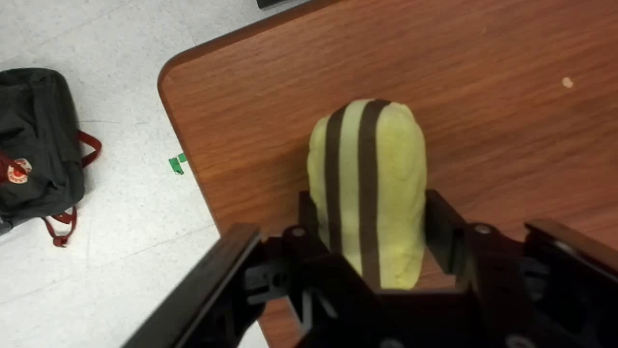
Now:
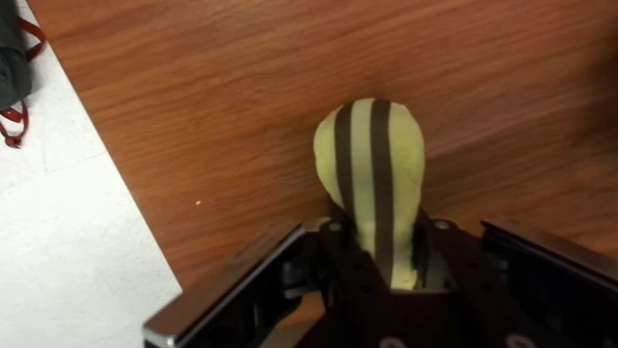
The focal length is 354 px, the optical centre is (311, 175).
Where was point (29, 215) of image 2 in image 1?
[67, 311]
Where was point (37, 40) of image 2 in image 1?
[92, 149]
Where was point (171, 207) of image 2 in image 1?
out of view
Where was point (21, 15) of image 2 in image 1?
[80, 128]
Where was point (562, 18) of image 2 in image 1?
out of view
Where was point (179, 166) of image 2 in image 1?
out of view
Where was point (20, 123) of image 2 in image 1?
[69, 224]
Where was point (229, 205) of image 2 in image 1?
out of view
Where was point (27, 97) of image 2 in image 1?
[79, 201]
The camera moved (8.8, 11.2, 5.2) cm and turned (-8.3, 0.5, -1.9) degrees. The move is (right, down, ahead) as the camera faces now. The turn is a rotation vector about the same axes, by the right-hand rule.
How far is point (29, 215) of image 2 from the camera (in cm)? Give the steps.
Same point in image 1: (67, 311)
Lens distortion: small
Corrected for the turn = (67, 311) rotated by (8.3, -0.5, 1.9) degrees = (69, 248)
Disparity in x = 69 - 29 = 40 px
Pixels from centre = 69 - 311 = -242 px
Depth = (focal length * move right - pixels from centre * move ahead) / disparity = (354 * 8.8 - (-242) * 5.2) / 40 = (3115.2 - (-1258.4)) / 40 = 4373.6 / 40 = 109.3 cm
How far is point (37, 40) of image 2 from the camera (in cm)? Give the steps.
Same point in image 1: (92, 149)
Lens distortion: small
Corrected for the turn = (92, 149) rotated by (8.3, -0.5, 1.9) degrees = (84, 89)
Disparity in y = 89 - 40 = 49 px
Pixels from centre = 89 - 175 = -86 px
Depth = (focal length * move down - pixels from centre * move ahead) / disparity = (354 * 11.2 - (-86) * 5.2) / 49 = (3964.8 - (-447.2)) / 49 = 4412 / 49 = 90.0 cm
